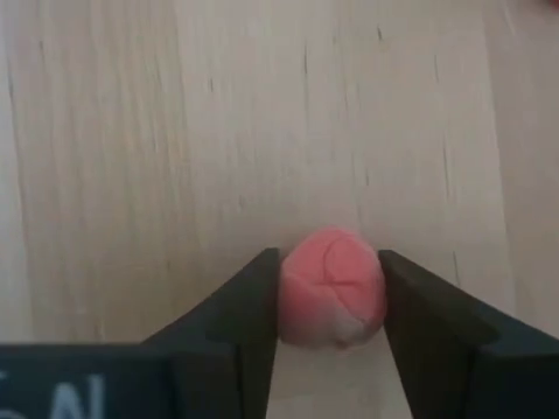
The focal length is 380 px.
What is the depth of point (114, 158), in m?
0.105
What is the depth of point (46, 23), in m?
0.103
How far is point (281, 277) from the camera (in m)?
0.093
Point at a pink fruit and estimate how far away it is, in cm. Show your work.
Position in the image: (332, 286)
Edge pixels: (332, 228), (332, 346)
Apparent size = 346 - 228 = 118 px
Real size ≈ 3.0 cm
Depth = focal length × real size / apparent size = 380 × 3.0 / 118 = 9.7 cm
